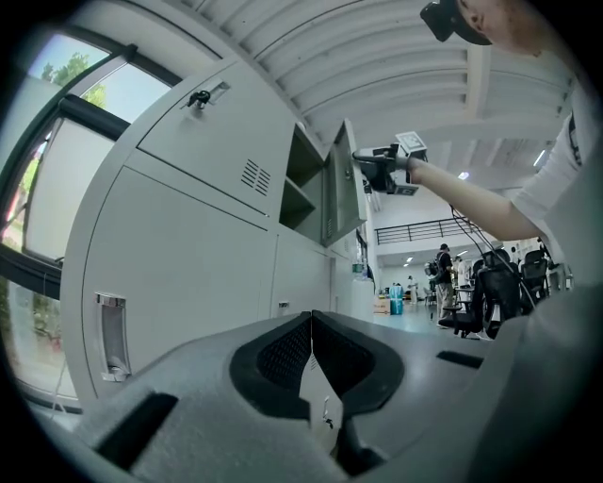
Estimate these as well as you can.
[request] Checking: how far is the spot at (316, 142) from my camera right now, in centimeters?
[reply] about 144.7 cm
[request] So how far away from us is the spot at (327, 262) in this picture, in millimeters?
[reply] about 515 mm
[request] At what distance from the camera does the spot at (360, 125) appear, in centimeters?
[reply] about 127.9 cm
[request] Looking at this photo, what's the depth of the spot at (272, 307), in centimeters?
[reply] about 27.4 cm
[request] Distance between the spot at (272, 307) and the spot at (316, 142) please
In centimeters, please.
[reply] about 174.7 cm
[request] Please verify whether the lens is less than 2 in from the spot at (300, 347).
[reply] no
